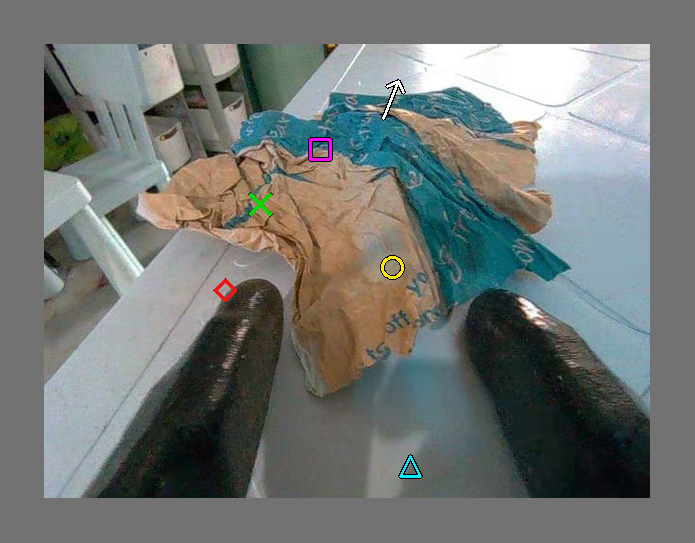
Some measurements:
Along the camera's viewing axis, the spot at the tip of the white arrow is 28.2 centimetres out.
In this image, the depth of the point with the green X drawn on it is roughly 13.2 centimetres.
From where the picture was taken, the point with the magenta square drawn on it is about 13.8 centimetres away.
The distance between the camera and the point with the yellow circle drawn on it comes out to 10.1 centimetres.
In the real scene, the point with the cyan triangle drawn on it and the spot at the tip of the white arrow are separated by 27.1 centimetres, point to point.
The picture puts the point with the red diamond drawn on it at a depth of 12.1 centimetres.
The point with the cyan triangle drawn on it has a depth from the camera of 8.3 centimetres.
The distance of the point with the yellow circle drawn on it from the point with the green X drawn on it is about 5.6 centimetres.
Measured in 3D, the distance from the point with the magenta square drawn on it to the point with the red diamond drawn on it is 6.0 centimetres.
